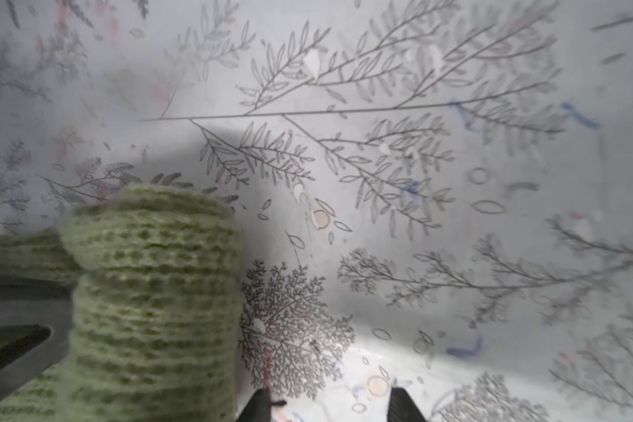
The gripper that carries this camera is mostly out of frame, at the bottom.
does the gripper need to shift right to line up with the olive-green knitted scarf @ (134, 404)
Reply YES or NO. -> NO
